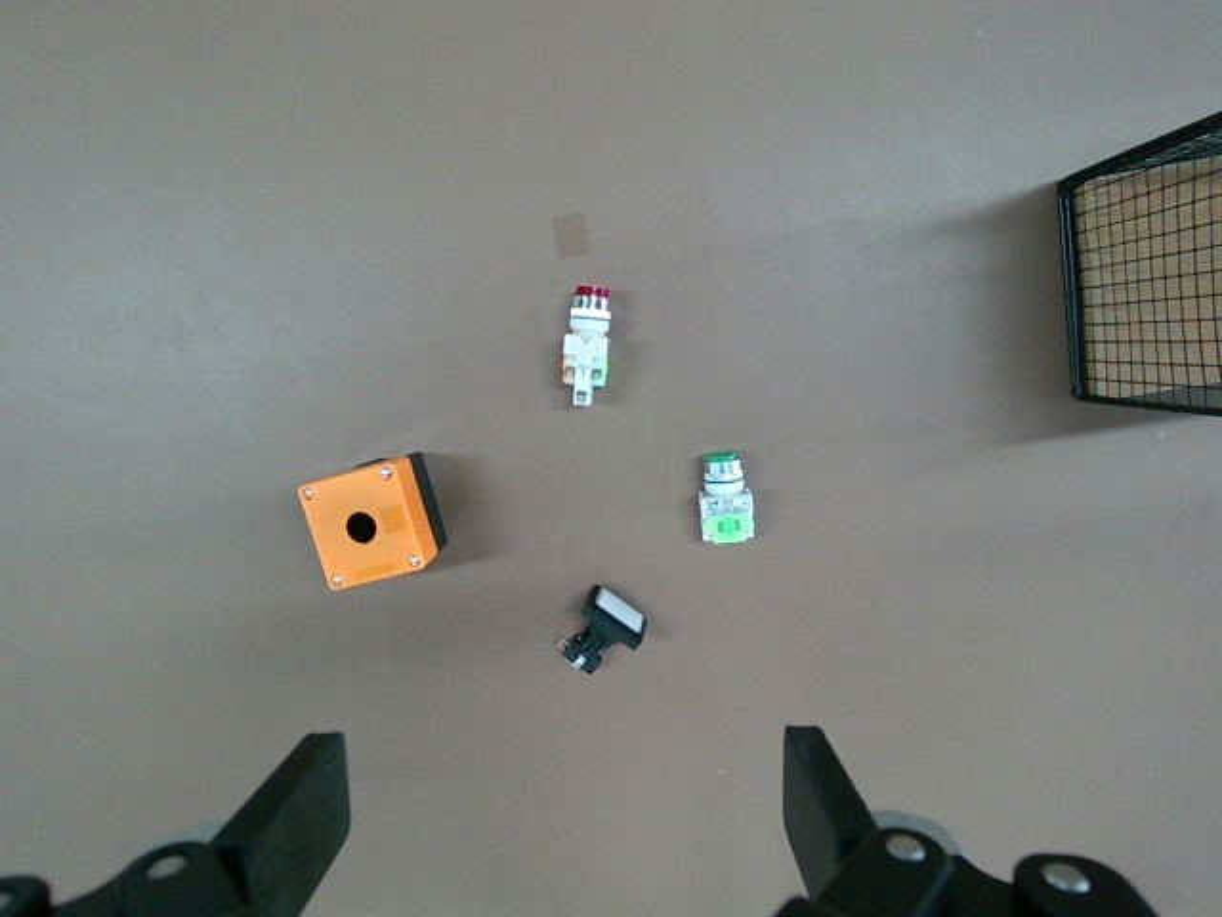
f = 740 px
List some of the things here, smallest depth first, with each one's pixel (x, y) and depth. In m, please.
orange box: [377, 520], 0.503 m
black wire mesh basket: [1142, 226], 0.506 m

